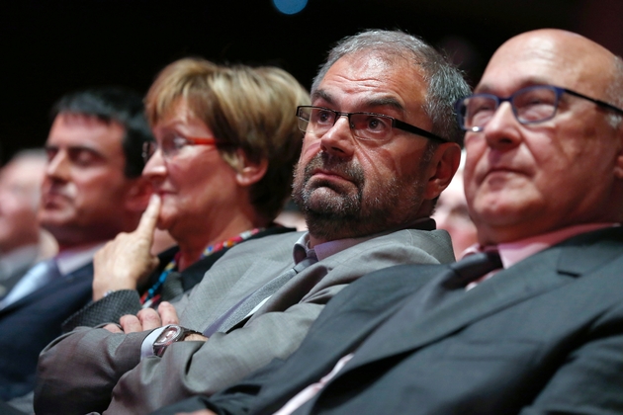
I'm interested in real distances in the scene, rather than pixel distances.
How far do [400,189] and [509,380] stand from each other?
1363 mm

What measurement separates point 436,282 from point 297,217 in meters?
5.58

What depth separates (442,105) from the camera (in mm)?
3729

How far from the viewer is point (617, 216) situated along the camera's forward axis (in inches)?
109

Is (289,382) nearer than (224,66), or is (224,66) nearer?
(289,382)

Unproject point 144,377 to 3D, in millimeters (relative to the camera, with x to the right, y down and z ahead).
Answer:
(-342, 350, 2980)

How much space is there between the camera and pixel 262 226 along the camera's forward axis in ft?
16.8

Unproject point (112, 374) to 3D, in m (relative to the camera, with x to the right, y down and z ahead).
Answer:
(-0.45, 0.38, 3.30)

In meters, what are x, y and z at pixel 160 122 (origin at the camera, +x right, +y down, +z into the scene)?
(-0.53, -0.30, 5.06)

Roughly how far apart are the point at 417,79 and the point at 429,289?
47.1 inches

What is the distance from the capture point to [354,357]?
8.17 feet

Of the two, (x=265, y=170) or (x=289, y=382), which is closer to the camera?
(x=289, y=382)

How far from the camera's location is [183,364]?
113 inches

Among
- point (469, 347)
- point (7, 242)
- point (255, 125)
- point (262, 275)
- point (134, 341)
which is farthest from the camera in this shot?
point (7, 242)

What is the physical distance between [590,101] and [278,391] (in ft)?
2.52

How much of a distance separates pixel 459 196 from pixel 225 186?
1.21m

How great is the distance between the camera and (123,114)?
19.9 ft

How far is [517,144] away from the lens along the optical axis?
8.75 feet

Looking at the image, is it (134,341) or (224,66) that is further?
(224,66)

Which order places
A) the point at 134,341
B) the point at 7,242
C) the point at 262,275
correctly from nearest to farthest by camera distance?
the point at 134,341, the point at 262,275, the point at 7,242

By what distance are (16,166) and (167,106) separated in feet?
11.7

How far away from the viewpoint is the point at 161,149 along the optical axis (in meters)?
5.00

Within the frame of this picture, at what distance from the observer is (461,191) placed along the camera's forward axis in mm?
5824
